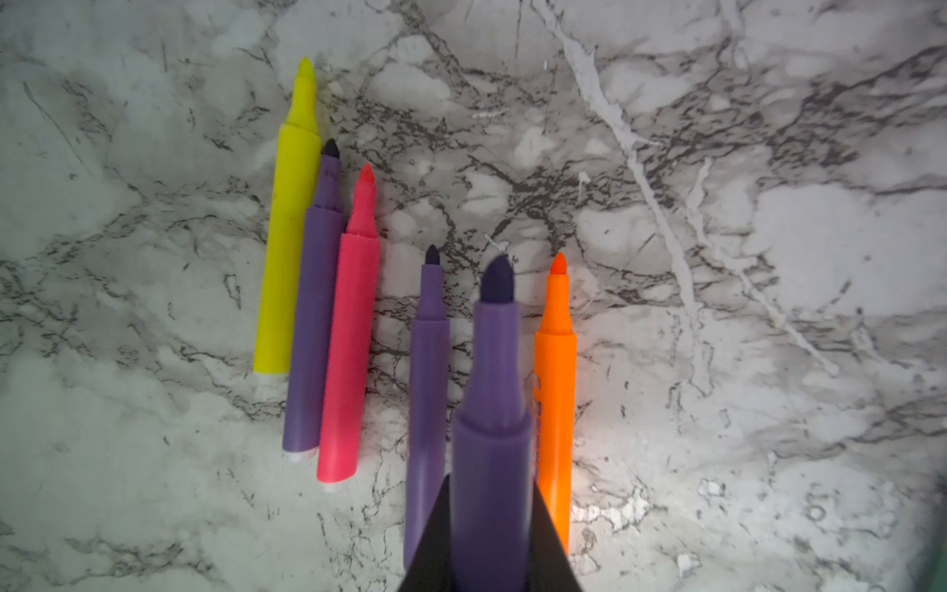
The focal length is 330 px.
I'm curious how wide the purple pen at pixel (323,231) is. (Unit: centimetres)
1.4 cm
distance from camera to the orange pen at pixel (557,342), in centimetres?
11.4 cm
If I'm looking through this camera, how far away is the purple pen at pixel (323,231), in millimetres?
130 mm
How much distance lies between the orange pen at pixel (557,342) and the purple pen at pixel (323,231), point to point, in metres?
0.098 m
